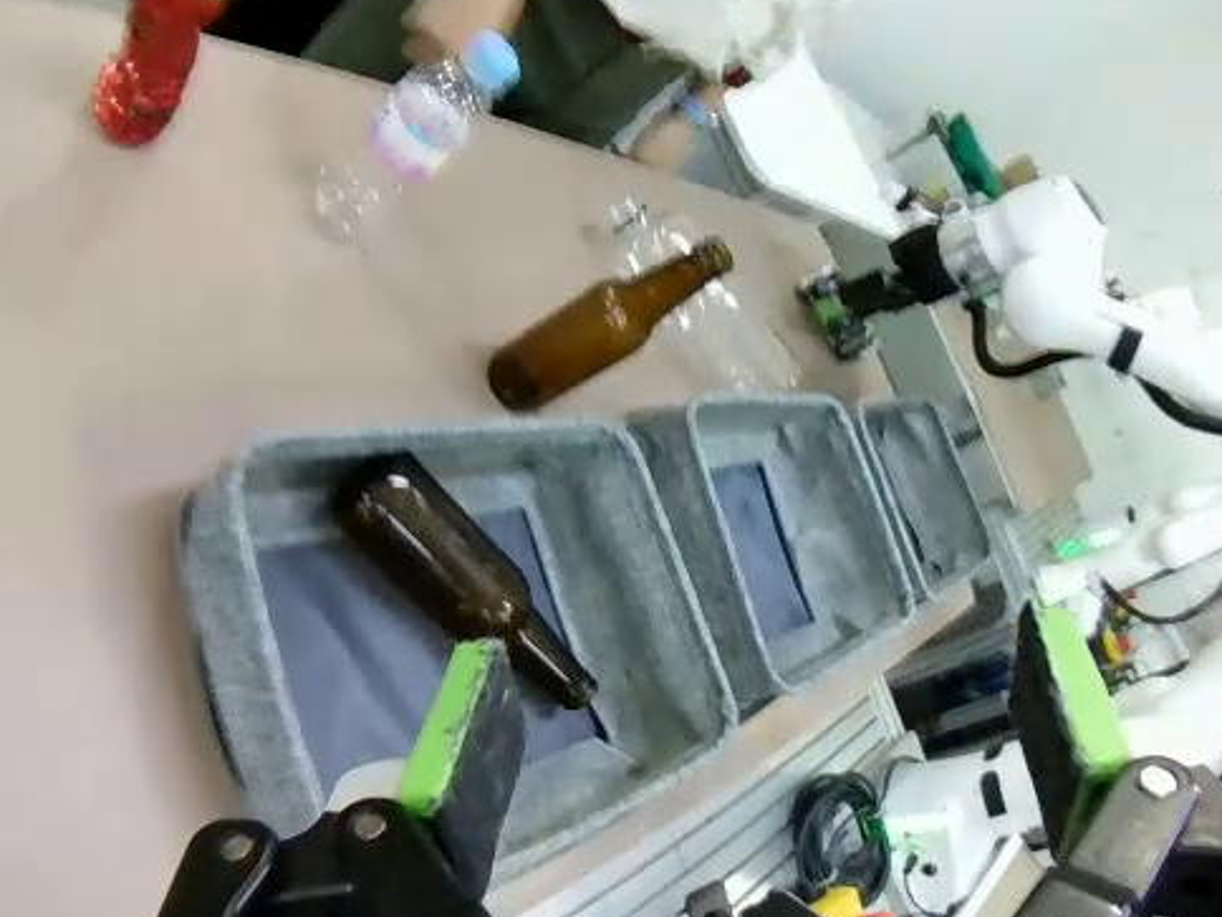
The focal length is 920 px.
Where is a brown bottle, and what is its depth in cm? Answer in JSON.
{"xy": [612, 317], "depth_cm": 57.1}
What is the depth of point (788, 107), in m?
1.510
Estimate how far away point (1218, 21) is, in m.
2.732
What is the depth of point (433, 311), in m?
0.627
